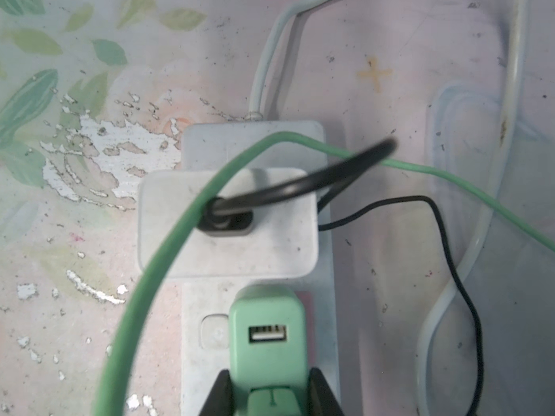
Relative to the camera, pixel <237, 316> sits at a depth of 8.2 centimetres.
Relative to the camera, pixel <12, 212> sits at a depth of 16.3 centimetres.
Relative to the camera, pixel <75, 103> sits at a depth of 17.8 centimetres.
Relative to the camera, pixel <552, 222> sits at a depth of 17.5 centimetres.
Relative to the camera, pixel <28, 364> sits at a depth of 14.7 centimetres.
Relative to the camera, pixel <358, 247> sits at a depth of 16.7 centimetres.
